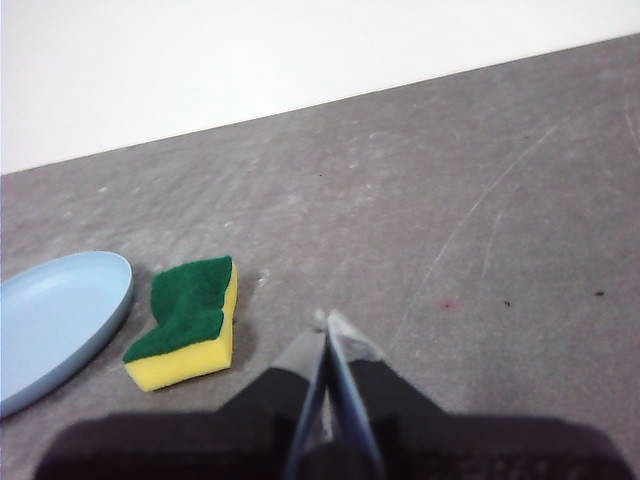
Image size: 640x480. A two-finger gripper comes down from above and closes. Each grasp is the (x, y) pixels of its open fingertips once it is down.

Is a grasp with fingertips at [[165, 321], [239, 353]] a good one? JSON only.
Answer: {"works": false, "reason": "finger_hits_object"}

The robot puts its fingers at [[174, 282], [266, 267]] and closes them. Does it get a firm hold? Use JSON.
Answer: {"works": false, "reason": "slips"}

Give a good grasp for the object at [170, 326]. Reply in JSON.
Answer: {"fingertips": [[145, 331], [249, 301]]}

